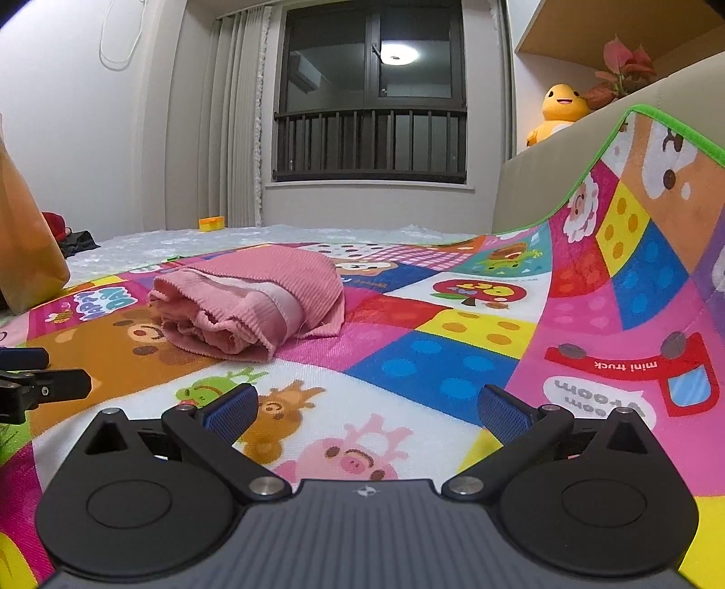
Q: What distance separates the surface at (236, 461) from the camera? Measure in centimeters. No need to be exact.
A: 6 cm
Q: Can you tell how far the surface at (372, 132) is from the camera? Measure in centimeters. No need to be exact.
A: 213 cm
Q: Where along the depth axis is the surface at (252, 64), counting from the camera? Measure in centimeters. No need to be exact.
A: 192 cm
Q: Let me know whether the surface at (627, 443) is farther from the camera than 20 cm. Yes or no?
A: No
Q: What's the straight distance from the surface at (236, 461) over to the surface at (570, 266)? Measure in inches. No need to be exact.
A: 20 in
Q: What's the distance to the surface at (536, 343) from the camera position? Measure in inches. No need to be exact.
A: 11 in
